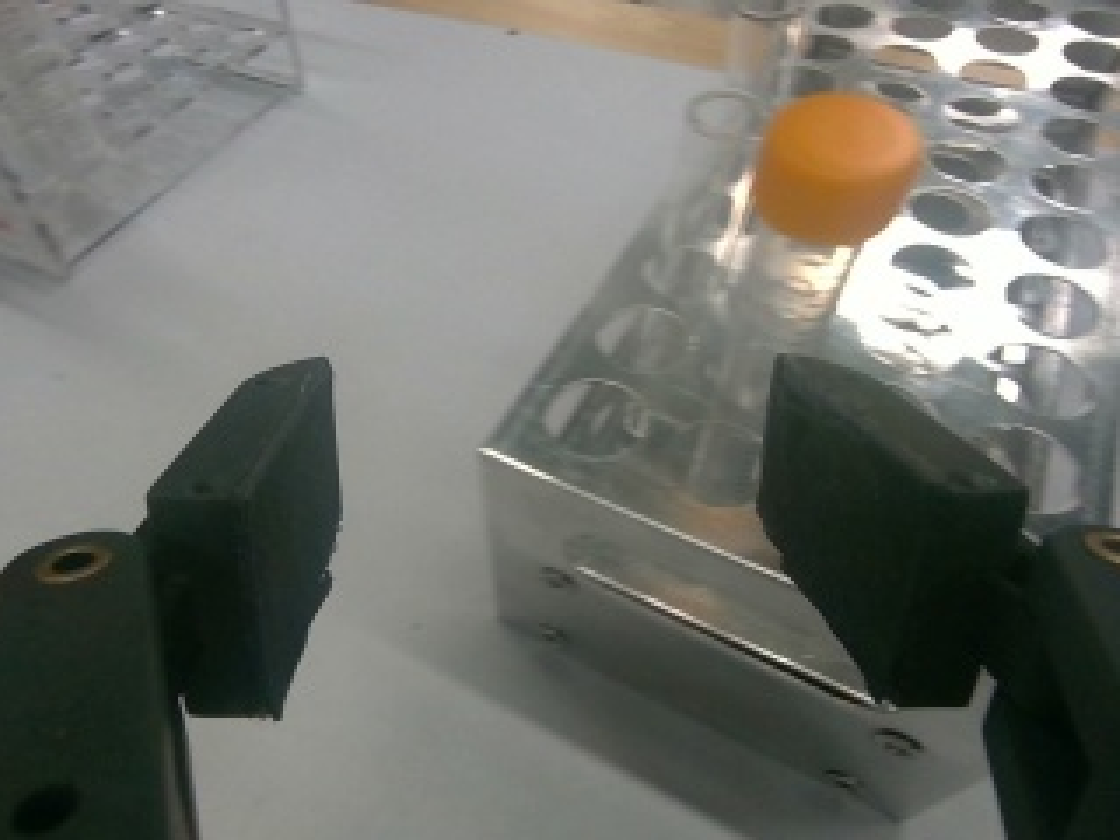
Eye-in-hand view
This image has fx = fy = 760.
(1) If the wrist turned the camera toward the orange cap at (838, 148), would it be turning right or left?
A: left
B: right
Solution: B
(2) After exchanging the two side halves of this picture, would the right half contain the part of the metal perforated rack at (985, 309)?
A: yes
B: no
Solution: B
